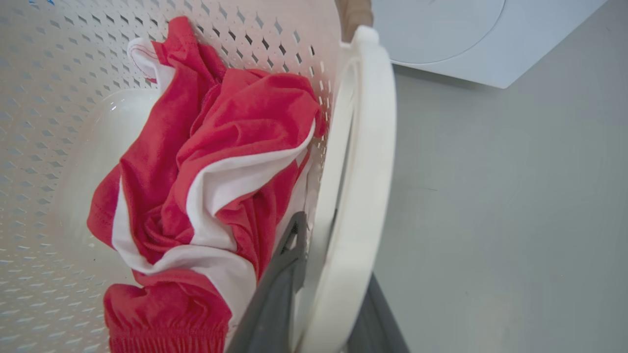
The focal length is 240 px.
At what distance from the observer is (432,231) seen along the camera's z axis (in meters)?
0.18

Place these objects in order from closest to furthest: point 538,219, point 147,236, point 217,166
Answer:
point 217,166
point 147,236
point 538,219

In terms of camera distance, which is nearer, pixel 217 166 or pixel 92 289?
pixel 217 166

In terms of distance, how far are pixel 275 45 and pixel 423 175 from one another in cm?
14.3

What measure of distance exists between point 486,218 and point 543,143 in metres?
0.08

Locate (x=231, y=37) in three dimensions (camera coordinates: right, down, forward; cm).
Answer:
(-5.3, -10.2, 15.6)

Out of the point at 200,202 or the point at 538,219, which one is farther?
the point at 538,219

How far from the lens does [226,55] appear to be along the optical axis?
0.17m

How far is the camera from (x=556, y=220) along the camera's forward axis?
0.17m

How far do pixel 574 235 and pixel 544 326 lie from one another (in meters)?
0.07

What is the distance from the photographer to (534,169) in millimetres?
182

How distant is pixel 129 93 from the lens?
22.0 cm

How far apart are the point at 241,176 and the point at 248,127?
0.03 meters

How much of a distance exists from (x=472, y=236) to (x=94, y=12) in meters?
0.32

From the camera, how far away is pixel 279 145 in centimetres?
11.9

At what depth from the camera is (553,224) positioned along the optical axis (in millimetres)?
172

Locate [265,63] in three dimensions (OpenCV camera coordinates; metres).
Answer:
(-0.032, -0.089, 0.162)

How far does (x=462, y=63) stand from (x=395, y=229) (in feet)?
0.52

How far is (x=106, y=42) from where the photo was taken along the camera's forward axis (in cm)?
18.6

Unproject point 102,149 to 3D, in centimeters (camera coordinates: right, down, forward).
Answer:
(-19.4, -4.3, 21.9)

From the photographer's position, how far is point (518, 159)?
0.18 metres

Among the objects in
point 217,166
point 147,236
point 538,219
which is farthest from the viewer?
point 538,219
